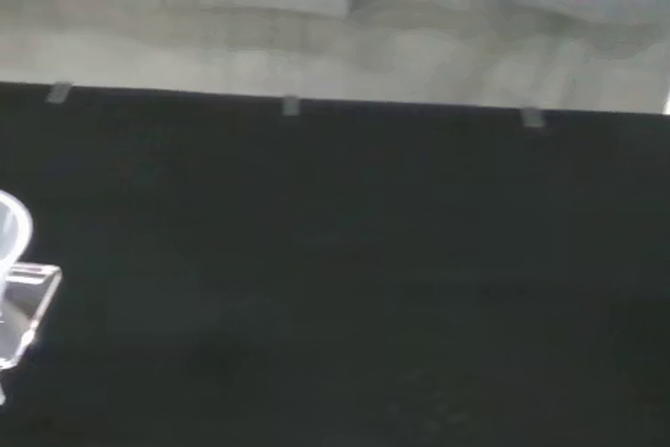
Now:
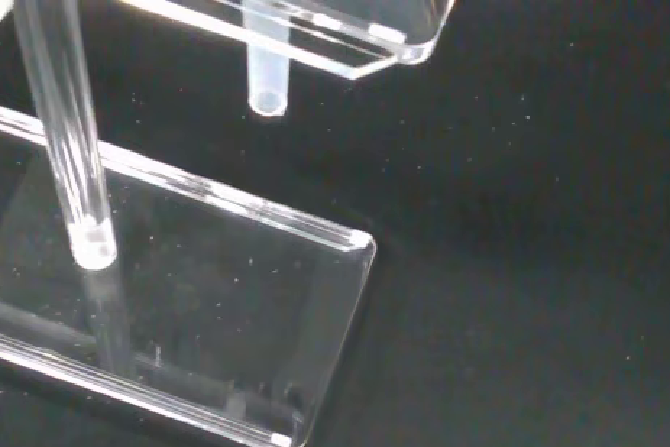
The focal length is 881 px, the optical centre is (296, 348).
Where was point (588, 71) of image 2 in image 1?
[230, 355]
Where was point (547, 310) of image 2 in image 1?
out of view
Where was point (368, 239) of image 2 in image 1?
out of view
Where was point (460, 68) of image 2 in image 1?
[154, 368]
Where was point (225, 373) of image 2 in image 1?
out of view
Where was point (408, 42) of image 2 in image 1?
[9, 359]
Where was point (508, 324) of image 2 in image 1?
out of view
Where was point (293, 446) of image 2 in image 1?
out of view
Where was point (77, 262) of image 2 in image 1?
out of view
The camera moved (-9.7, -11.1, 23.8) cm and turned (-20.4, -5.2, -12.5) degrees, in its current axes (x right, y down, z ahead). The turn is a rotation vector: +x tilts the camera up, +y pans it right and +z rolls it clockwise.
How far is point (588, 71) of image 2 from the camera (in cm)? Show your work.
Same point in image 1: (230, 355)
Lens distortion: small
Corrected for the turn = (230, 355) rotated by (20.4, 5.2, 12.5) degrees = (345, 24)
Disparity in x = 345 - 588 = -243 px
Pixels from centre = 345 - 296 = 49 px
Depth = (focal length · move right - pixels from centre · move ahead) / disparity = (881 · (-9.7) - 49 · 23.8) / (-243) = (-8545.7 - 1166.2) / (-243) = -9711.9 / (-243) = 40.0 cm
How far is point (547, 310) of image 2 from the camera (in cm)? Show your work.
Same point in image 1: out of view, so can't triangulate
Depth by eye ≈ 34.8 cm
